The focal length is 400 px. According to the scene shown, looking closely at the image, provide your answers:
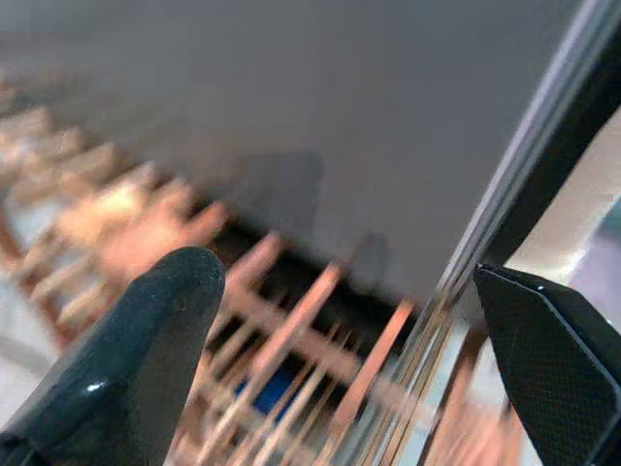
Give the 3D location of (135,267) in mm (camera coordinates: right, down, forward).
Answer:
(-103, 17, 223)

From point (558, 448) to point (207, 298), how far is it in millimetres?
72

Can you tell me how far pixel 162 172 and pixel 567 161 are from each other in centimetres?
25.3

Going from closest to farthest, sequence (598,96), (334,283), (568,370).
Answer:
(568,370) < (598,96) < (334,283)

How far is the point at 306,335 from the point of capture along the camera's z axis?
220mm

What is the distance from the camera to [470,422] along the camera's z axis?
199 millimetres

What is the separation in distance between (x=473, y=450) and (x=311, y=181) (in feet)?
0.507

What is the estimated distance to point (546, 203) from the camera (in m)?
0.150

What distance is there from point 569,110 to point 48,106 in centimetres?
38.7

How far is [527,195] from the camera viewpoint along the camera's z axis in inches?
5.95

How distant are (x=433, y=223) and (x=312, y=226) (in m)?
0.074

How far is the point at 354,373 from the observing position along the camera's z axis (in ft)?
0.700

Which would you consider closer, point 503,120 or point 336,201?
point 503,120

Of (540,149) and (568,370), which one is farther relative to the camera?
(540,149)

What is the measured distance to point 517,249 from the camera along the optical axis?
6.67 inches

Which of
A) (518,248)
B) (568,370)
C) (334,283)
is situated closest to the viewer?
(568,370)

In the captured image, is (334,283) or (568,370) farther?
(334,283)

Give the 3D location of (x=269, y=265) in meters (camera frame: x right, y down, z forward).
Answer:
(-0.030, 0.018, 0.259)

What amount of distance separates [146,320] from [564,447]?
7.3 centimetres

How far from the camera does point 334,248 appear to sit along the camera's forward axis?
234 mm

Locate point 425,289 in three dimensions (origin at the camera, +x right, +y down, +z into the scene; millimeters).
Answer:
(60, 28, 214)

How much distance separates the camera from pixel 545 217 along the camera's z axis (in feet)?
0.509

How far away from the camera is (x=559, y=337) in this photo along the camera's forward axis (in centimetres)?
6.9
